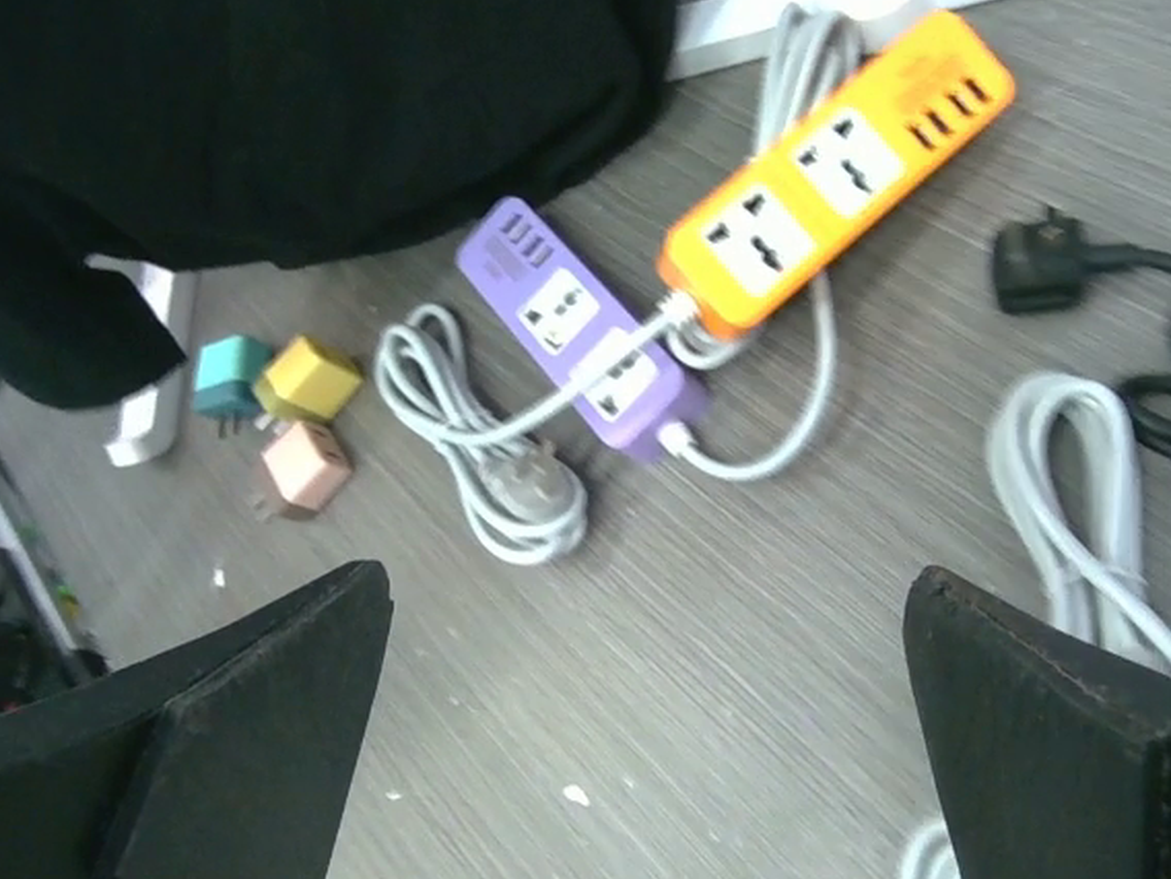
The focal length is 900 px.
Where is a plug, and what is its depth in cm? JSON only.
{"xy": [1042, 271], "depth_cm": 34.4}
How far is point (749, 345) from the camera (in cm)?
41.1
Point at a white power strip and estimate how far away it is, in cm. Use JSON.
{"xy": [724, 13], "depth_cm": 44.2}
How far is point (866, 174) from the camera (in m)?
0.354
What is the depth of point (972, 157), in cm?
39.1
